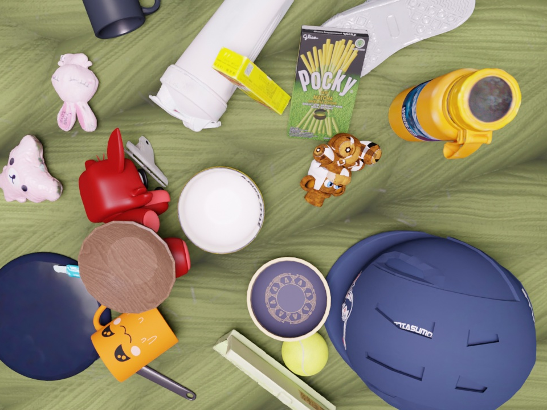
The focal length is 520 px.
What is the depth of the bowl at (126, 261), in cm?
61.9
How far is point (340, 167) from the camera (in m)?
0.67
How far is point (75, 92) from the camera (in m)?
0.71
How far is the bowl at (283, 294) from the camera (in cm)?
73.2
